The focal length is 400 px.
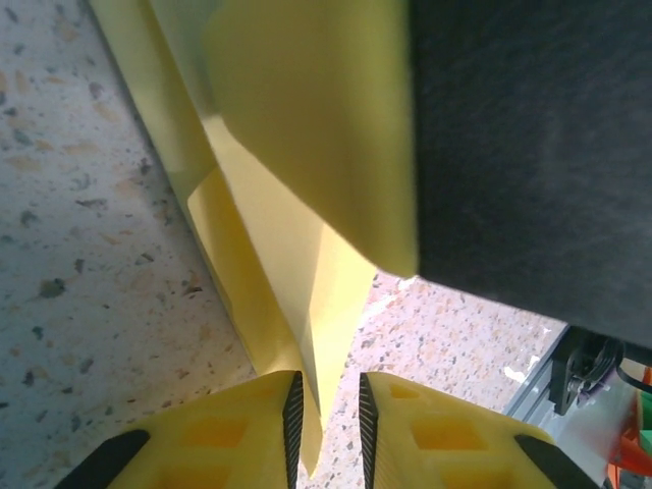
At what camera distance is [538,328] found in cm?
23.9

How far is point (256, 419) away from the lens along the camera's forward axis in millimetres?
67

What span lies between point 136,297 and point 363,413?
2.20 inches

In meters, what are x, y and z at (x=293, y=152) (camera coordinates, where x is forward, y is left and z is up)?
(0.045, 0.004, 0.010)

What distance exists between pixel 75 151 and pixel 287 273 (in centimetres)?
4.3

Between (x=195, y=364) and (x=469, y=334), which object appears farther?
(x=469, y=334)

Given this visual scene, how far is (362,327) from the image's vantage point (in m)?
0.123

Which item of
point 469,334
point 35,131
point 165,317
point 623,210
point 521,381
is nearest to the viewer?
point 623,210

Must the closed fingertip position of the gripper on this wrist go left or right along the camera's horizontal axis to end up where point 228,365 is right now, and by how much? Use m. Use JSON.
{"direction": "left", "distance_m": 0.024}

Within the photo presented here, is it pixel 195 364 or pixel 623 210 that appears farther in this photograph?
pixel 195 364

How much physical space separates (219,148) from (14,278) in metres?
0.038

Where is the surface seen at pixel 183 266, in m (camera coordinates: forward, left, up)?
(0.080, 0.029, -0.005)

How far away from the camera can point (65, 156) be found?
0.062 m

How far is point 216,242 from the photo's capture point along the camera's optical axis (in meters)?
0.079

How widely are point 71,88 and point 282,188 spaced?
1.44 inches

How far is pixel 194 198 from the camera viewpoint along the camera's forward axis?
2.93 inches

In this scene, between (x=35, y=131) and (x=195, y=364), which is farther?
(x=195, y=364)

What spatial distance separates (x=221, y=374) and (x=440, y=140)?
3.13 inches

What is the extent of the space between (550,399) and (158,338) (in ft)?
1.038

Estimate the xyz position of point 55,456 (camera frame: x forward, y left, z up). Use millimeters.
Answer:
(72, 50, -39)

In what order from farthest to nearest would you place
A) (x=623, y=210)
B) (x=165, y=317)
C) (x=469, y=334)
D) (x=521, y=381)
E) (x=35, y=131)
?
1. (x=521, y=381)
2. (x=469, y=334)
3. (x=165, y=317)
4. (x=35, y=131)
5. (x=623, y=210)

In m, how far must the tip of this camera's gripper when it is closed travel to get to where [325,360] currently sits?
0.009

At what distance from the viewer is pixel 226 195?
76mm

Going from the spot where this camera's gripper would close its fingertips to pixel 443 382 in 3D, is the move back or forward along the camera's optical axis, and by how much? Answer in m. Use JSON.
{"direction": "forward", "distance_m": 0.079}

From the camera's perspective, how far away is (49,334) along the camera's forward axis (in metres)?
0.067

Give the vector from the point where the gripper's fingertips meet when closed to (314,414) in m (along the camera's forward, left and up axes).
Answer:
(0.019, 0.005, -0.014)

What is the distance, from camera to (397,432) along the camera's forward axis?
62 mm
